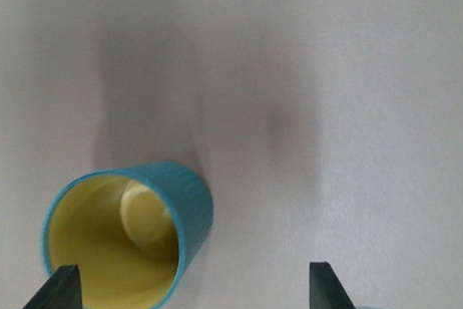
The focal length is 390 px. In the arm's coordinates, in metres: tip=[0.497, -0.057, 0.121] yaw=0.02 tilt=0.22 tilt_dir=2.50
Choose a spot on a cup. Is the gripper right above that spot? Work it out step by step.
Cup: at (188, 208)
Spot straight below the gripper: (234, 213)
Gap right in the picture ~ -0.020 m
Gap up in the picture ~ 0.014 m
Picture right, in the arm's axes = (cos(yaw), sin(yaw)) = (cos(0.02), sin(0.02)) = (1.000, 0.020)
Picture up, in the arm's axes = (-sin(yaw), cos(yaw)) = (-0.020, 1.000)
Move = gap right * picture right + gap up * picture up = -0.020 * (1.000, 0.020) + 0.014 * (-0.020, 1.000) = (-0.020, 0.014) m
New position = tip + move = (0.497, -0.057) + (-0.020, 0.014) = (0.477, -0.043) m
Distance to move = sqrt((-0.020)**2 + 0.014**2) = 0.024 m
Lined up (within 0.02 m)? 0.024 >= 0.02, so no
